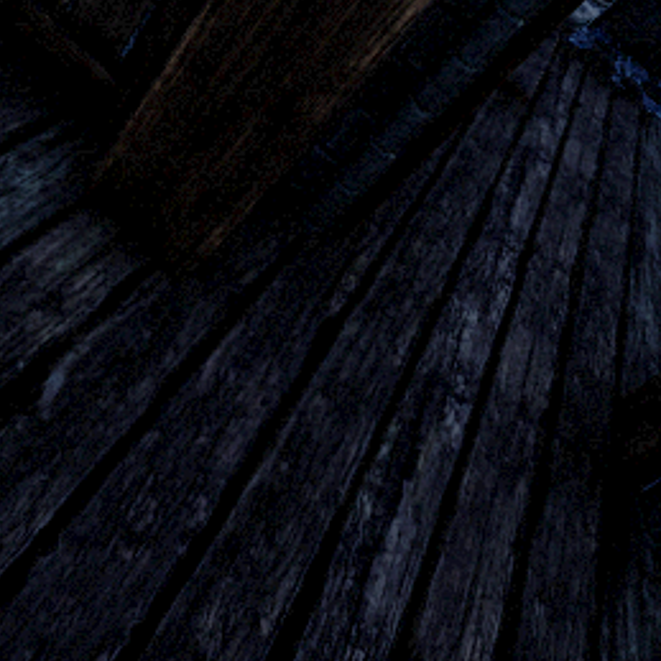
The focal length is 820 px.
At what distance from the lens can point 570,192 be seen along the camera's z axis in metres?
4.15

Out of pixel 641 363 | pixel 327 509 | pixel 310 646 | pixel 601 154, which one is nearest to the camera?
pixel 310 646

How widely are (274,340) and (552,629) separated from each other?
1000 mm

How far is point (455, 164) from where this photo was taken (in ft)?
11.7

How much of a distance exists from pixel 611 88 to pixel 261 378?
4587 millimetres

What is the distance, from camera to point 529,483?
263 centimetres

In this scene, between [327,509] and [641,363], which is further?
[641,363]

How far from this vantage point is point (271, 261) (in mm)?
2454

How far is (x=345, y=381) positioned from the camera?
2.37 metres

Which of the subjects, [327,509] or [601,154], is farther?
[601,154]

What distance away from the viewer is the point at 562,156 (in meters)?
4.41

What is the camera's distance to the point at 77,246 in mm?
2019

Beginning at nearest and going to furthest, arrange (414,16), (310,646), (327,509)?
(414,16) → (310,646) → (327,509)

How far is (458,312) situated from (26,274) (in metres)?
1.54

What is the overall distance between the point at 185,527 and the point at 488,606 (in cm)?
85

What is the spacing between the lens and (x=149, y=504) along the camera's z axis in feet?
5.90

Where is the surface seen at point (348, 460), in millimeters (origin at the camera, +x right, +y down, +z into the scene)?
(38, 305, 2220)

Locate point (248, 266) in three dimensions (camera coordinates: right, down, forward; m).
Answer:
(-0.24, -0.20, 2.38)

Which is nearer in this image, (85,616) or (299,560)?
(85,616)

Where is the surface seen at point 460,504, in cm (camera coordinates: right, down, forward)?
(34, 43, 240)

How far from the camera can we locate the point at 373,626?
2006 mm

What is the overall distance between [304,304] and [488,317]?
86 centimetres

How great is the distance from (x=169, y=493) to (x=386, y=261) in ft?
4.15
